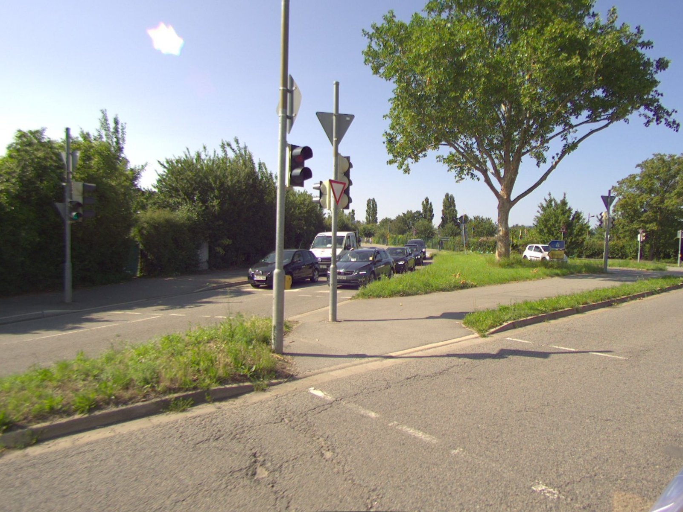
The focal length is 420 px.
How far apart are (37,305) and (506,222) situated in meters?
19.9

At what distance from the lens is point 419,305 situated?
1093 centimetres

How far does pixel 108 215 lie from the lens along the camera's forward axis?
1526 centimetres

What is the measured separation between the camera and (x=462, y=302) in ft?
37.1

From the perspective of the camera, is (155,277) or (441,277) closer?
(441,277)

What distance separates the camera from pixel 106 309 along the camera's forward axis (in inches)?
488

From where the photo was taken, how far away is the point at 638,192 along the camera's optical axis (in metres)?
45.4

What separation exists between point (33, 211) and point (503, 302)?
13567mm

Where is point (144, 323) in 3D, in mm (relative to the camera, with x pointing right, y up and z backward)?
(-4360, -1434, -9655)

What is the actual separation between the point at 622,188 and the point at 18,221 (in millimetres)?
56064

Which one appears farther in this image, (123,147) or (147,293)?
(123,147)

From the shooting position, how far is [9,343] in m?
7.76

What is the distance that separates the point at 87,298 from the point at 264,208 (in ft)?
41.8

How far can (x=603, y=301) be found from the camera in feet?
36.0

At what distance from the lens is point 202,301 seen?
521 inches

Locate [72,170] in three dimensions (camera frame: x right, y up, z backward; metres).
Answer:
(-8.31, 2.56, -13.54)

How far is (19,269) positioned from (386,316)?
10903mm

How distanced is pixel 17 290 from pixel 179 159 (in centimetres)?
1048

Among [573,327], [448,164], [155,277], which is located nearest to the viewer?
[573,327]

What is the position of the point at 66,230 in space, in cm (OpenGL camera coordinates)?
(-881, 78, -1406)

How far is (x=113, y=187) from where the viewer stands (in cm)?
1598

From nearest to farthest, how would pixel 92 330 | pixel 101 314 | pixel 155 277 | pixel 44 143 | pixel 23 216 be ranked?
pixel 92 330 → pixel 101 314 → pixel 23 216 → pixel 44 143 → pixel 155 277

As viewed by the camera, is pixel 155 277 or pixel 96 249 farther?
pixel 155 277
